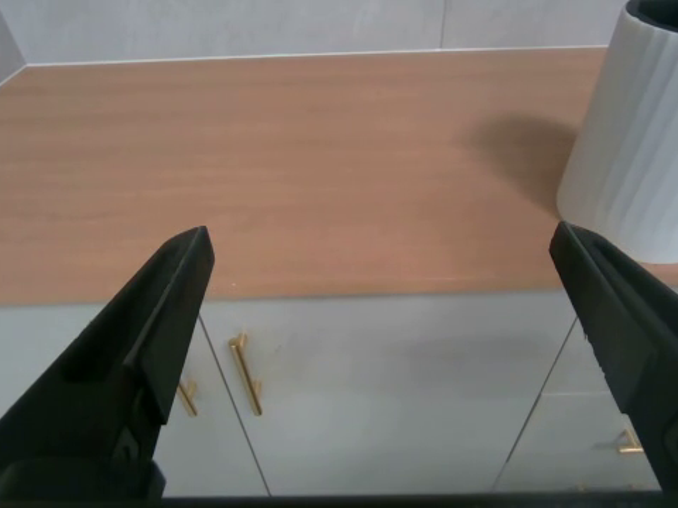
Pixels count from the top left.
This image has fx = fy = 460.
Relative to the camera, is the point at (318, 188) farther off than the point at (671, 213)? (yes/no)

Yes.

The holder at pixel (670, 127) to the point at (318, 188), how far, in millimeters?

319 millimetres.

Can you measure the point at (651, 92) to the point at (86, 50), in millimeters?

879 millimetres.

